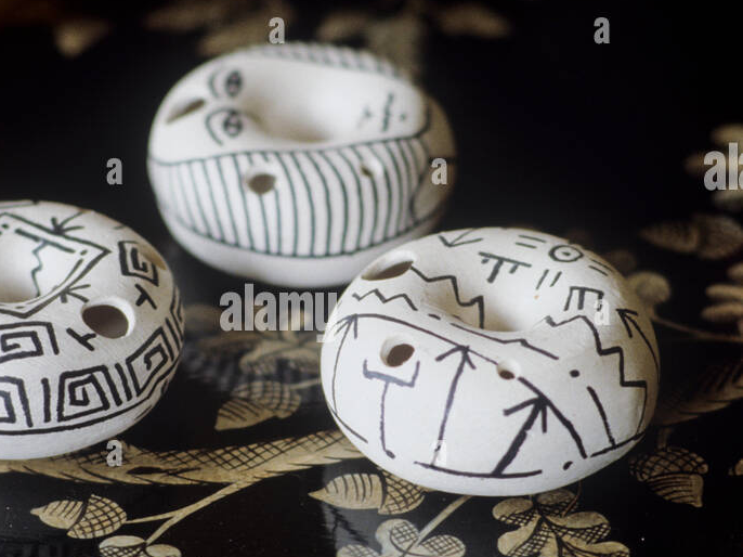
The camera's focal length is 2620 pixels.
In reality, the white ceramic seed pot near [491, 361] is 65 millimeters wide.
